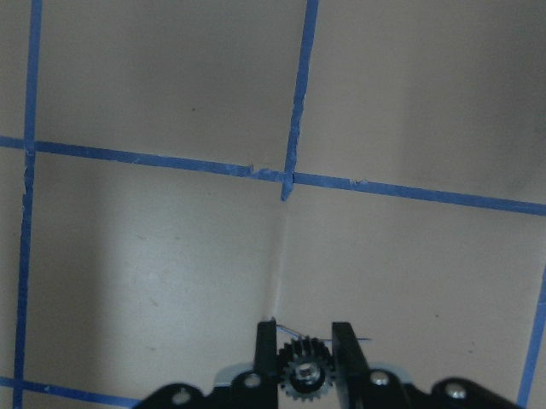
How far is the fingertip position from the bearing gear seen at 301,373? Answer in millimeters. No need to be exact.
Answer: 10
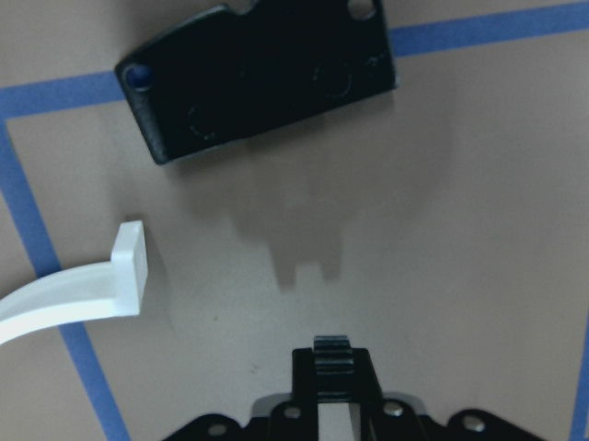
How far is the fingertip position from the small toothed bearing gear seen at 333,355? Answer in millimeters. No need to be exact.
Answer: 17
